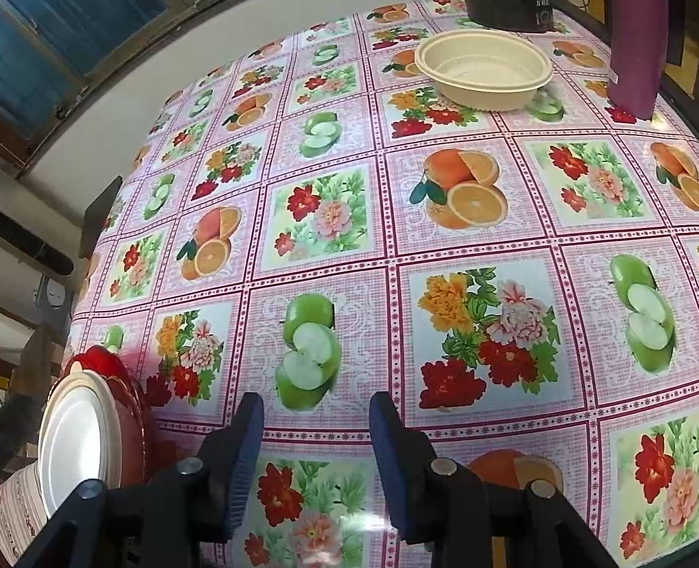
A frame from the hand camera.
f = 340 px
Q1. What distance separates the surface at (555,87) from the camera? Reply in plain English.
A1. The depth of the surface at (555,87) is 11.3 inches.

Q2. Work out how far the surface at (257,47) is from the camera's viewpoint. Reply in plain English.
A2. The distance from the camera to the surface at (257,47) is 41.7 inches.

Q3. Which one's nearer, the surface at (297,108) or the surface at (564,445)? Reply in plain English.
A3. In the depth comparison of the surface at (297,108) and the surface at (564,445), the closer one is the surface at (564,445).

